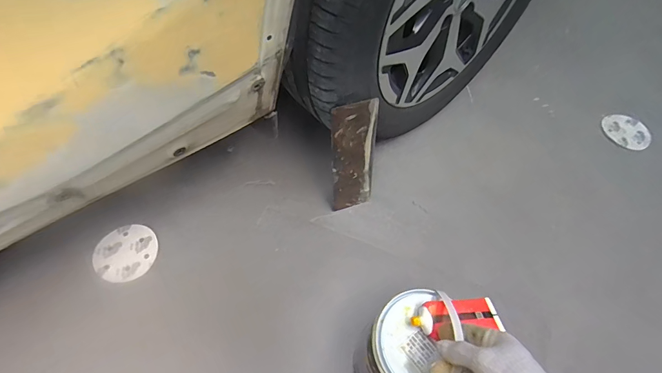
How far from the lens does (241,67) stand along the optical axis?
430mm

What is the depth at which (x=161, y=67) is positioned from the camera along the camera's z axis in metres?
0.342

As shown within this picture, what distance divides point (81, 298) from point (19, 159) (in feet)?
1.690

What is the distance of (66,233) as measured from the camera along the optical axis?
2.519ft

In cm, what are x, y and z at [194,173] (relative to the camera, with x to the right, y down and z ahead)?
(-32.4, -3.0, 89.0)

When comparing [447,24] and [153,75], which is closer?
[153,75]

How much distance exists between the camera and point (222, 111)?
0.482m

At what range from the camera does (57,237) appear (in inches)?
29.86

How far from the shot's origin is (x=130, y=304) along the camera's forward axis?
709 millimetres

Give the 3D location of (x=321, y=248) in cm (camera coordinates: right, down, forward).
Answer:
(-1.9, 12.9, 77.6)

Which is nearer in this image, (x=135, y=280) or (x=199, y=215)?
(x=135, y=280)

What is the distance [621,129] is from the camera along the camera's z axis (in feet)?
3.737

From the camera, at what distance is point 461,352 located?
0.431 metres

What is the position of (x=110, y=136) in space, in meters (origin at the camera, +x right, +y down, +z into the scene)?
(-0.205, -0.047, 0.349)

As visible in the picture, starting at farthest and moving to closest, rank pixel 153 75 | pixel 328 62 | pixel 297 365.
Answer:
pixel 297 365
pixel 328 62
pixel 153 75

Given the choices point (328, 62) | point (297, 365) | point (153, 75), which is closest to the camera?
point (153, 75)

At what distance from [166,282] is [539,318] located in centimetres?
76.0

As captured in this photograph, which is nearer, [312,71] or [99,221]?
[312,71]

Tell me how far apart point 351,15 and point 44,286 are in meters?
0.741

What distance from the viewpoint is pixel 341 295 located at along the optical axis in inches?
29.26

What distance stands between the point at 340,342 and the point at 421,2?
624 mm

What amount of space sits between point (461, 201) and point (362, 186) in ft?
0.785

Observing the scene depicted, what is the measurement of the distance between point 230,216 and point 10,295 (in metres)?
0.425
